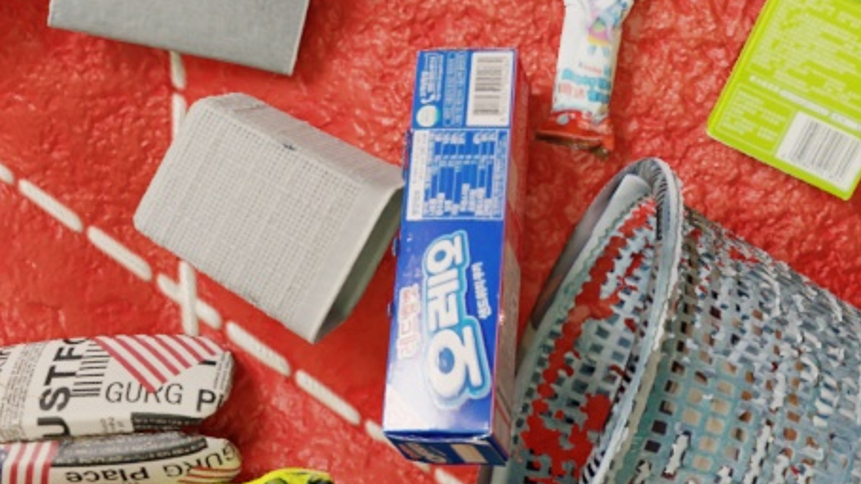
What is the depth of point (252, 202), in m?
0.86
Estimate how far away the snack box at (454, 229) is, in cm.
87.1
